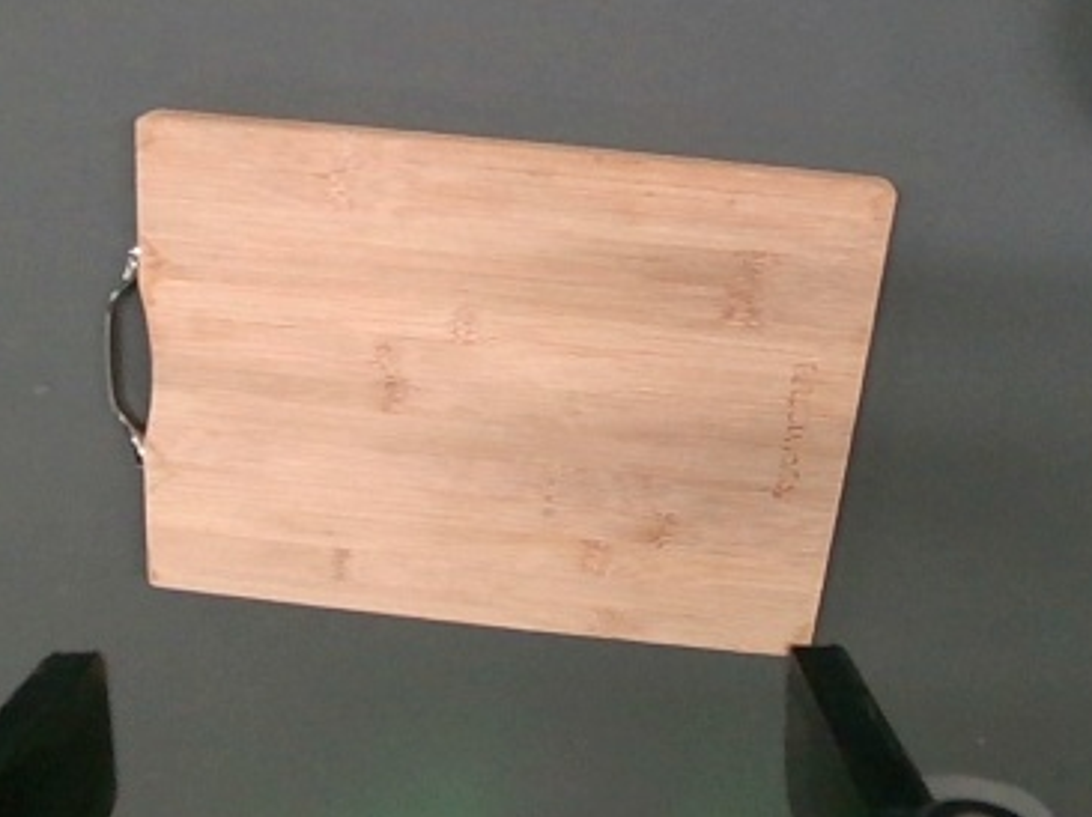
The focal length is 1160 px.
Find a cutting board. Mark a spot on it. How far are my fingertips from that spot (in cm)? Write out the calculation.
Where the fingertips would meet: pixel (452, 724), depth ≈ 16.4 cm
Cutting board: pixel (502, 380), depth ≈ 52.9 cm
Ahead = object depth − fingertip depth = 52.9 − 16.4 = 36.5 cm
Right of the fingertips ≈ 0.0 cm
Down from the fingertips ≈ -2.0 cm
Distance = √(ahead² + right² + down²) = √(36.5² + 0.0² + (-2.0)²) = 36.6 cm
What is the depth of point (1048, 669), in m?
0.572
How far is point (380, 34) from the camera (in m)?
0.497
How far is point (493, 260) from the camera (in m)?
0.512
